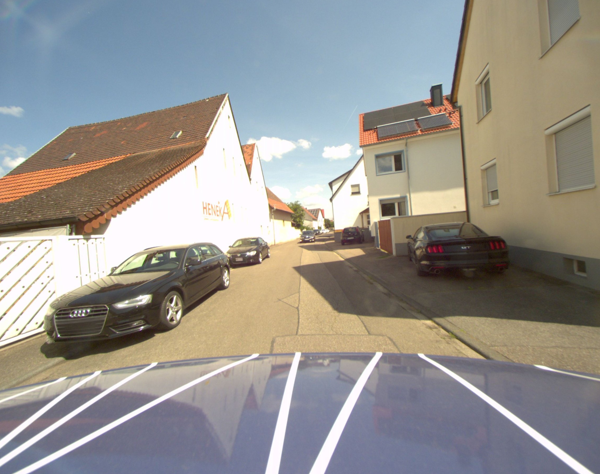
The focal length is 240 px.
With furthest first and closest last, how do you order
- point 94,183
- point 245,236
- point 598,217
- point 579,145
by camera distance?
point 245,236 → point 94,183 → point 579,145 → point 598,217

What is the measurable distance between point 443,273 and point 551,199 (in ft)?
8.40

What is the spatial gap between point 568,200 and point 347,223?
2351 cm

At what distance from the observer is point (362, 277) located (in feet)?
26.2

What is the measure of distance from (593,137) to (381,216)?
1157cm

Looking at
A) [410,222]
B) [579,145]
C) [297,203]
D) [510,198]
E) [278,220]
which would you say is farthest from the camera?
[297,203]

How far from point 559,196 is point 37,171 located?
22.5 meters

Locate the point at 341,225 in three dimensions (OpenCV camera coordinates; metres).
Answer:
(4.93, -1.35, 28.23)

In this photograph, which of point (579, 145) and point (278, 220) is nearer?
point (579, 145)

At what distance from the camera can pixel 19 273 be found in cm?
408

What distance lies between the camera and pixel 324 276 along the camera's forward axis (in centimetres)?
828

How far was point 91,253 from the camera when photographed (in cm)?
540

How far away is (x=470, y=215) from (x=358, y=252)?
589 centimetres

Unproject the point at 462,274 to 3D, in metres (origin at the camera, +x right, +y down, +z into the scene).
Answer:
(3.51, 0.80, 5.20)

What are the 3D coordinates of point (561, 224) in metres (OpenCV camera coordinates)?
(5.23, -0.25, 4.80)

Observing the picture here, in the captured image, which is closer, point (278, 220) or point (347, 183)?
point (347, 183)

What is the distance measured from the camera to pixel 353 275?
8.52 m

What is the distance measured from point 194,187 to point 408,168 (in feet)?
39.5

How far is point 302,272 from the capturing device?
949 cm

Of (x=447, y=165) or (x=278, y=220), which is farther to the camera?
(x=278, y=220)

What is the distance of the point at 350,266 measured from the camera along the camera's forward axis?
1032 cm

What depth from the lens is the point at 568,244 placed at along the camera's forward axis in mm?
4664

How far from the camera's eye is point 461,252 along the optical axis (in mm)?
5294
